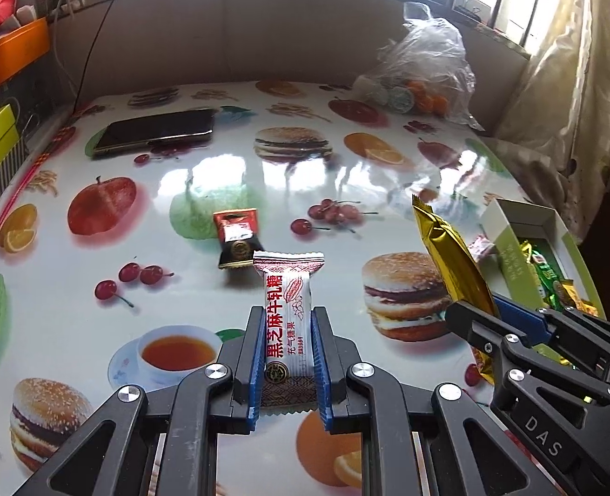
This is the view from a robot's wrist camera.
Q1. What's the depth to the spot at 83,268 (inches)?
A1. 7.5in.

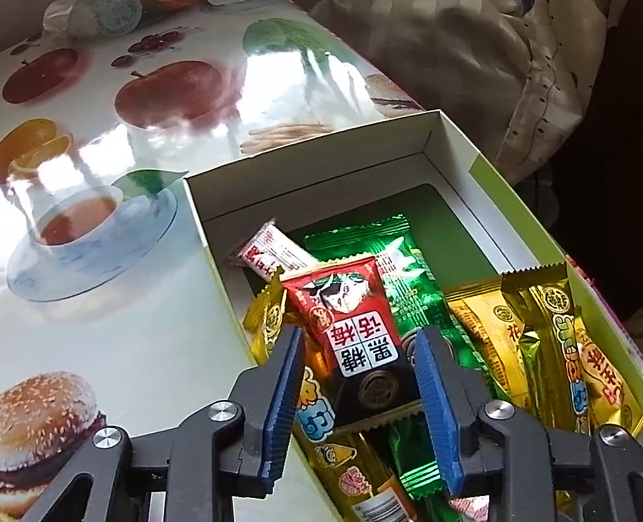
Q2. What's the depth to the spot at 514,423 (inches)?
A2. 2.8in.

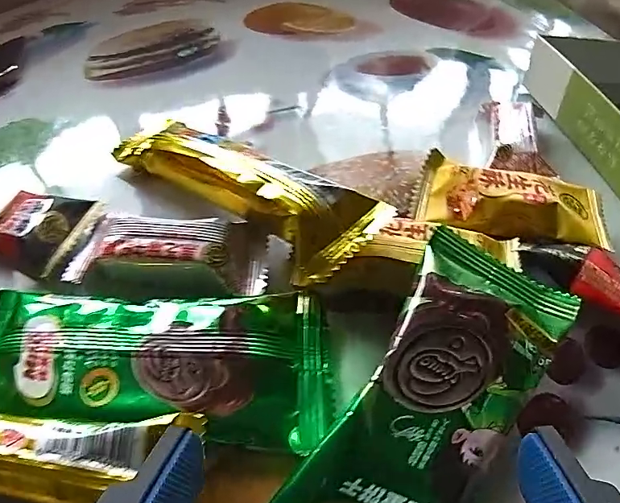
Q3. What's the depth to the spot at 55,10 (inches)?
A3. 14.9in.

